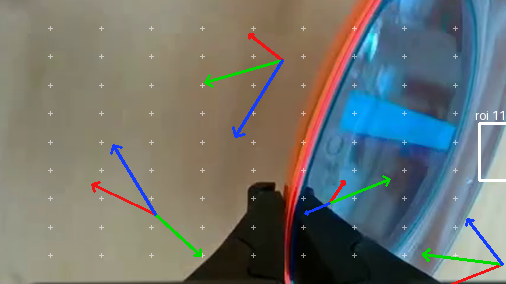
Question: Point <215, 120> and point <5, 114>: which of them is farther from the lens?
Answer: point <215, 120>

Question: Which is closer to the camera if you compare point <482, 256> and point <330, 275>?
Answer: point <330, 275>

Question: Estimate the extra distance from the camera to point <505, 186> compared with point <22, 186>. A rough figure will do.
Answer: approx. 0.14m

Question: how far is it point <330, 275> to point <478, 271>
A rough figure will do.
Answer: approx. 0.27m

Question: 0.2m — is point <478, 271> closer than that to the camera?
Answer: no

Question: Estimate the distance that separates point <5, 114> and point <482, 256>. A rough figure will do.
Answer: approx. 0.30m

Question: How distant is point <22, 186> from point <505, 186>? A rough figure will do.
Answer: approx. 0.29m

